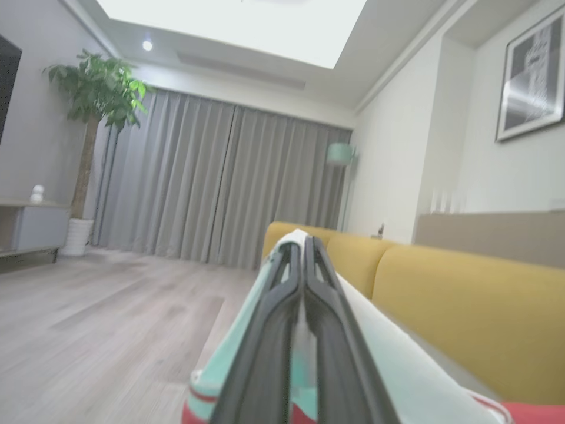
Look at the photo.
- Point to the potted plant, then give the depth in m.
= column 96, row 93, 2.7 meters
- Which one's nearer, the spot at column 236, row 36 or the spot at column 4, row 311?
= spot at column 4, row 311
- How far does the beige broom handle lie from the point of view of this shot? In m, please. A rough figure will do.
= not found
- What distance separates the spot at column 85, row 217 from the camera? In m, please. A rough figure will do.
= 3.3
